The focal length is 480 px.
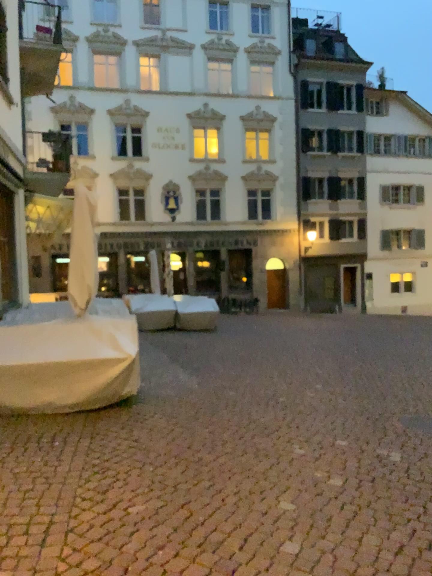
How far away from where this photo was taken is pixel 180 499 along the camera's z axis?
9.88ft

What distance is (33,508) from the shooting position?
2887mm

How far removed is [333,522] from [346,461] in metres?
1.05

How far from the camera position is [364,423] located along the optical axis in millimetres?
4785

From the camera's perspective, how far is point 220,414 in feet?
16.1

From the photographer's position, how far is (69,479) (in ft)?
10.8

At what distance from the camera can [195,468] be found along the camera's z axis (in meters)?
3.53

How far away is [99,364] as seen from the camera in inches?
195

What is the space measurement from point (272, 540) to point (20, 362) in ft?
10.4

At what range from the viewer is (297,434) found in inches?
173

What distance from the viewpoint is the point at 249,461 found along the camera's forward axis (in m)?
3.70

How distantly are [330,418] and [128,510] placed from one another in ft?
8.67

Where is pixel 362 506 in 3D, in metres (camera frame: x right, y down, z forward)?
(0.91, 1.39, 3.00)

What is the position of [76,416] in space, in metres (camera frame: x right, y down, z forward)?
(-1.35, 1.31, 4.72)

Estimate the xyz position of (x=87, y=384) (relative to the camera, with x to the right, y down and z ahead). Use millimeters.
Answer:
(-1270, 1029, 4824)
